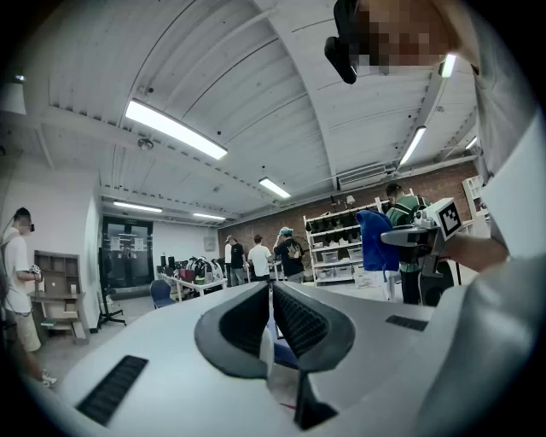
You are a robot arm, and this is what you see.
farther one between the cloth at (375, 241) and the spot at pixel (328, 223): the spot at pixel (328, 223)
